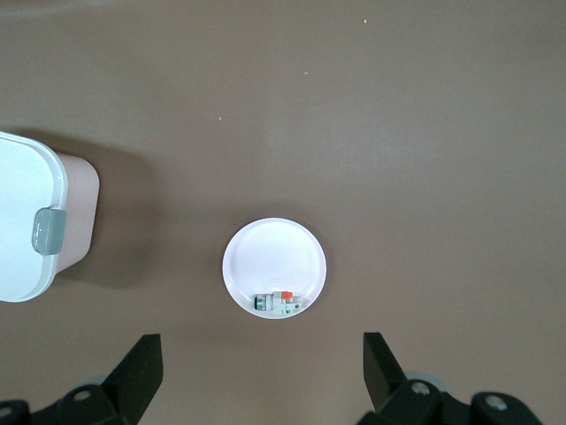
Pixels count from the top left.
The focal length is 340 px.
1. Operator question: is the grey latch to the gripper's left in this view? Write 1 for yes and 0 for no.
1
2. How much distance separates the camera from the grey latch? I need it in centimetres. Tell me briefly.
I'd estimate 46.9 centimeters.
